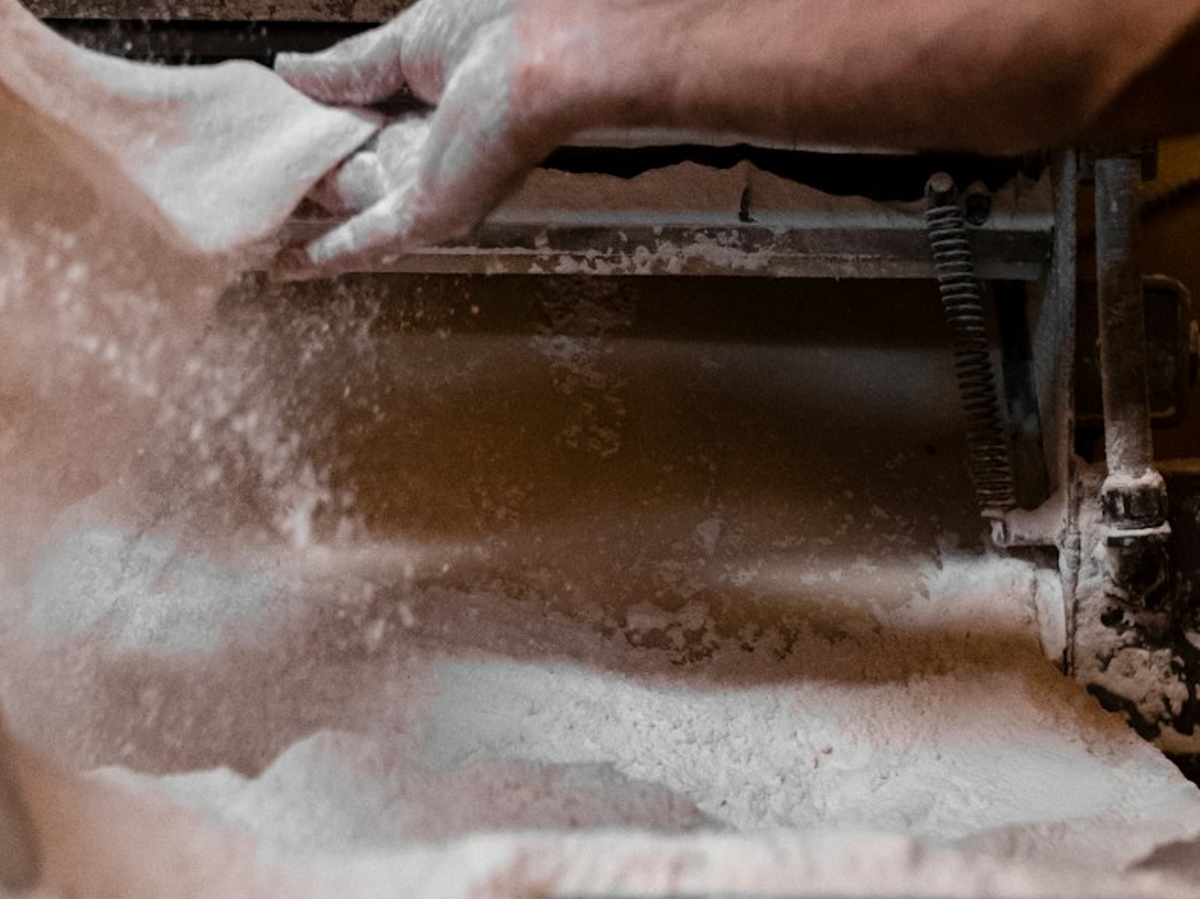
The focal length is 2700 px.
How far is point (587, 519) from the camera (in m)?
1.099
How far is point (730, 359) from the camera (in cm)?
113.4
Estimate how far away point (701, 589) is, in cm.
106.9
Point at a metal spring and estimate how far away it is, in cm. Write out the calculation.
Position in the image: (971, 350)
Opposite edges: (939, 175), (1001, 517)
Size in the image = √((1001 − 939)² + (517 − 175)²) = 348 px
Actual size ≈ 13.0 cm
Depth = focal length × actual size ÷ size in the image = 2700 × 13.0 ÷ 348 = 100.9 cm
